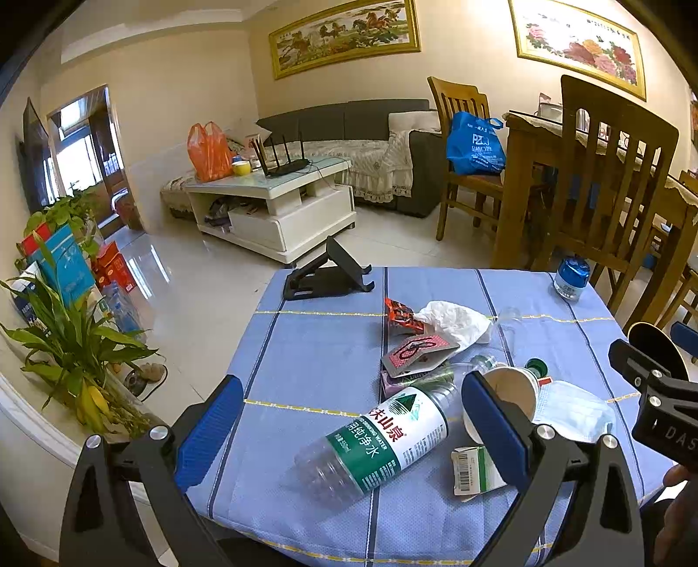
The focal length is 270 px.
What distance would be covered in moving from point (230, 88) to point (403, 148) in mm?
2694

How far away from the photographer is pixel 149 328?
109.1 centimetres

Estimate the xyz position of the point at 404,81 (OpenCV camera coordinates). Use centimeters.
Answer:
(48.7, -181.9, 185.9)

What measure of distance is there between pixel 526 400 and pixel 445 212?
1.324 metres

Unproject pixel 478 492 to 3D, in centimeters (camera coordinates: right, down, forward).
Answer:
(10.9, 17.3, 15.4)

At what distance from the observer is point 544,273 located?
413 millimetres

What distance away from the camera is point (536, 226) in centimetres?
85.8

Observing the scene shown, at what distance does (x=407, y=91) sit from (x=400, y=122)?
0.461 metres

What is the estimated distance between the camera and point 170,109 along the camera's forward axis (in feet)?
6.691

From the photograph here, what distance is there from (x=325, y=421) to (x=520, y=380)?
0.195 m

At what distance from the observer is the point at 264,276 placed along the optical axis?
132.5 cm

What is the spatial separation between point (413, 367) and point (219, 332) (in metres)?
0.984

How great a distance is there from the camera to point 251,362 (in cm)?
32.7

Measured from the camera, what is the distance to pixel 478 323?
0.965 ft

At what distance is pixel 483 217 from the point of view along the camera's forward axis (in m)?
1.115

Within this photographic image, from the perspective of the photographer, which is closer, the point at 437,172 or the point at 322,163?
the point at 322,163

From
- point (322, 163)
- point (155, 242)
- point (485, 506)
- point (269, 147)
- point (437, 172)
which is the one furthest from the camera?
point (269, 147)

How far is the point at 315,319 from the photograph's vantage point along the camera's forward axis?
1.256 feet

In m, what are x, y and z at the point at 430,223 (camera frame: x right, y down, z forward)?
(0.509, -0.385, 1.615)

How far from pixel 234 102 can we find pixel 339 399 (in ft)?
12.167

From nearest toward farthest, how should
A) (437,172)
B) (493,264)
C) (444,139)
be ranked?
(493,264)
(444,139)
(437,172)

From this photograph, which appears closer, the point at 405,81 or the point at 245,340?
the point at 245,340
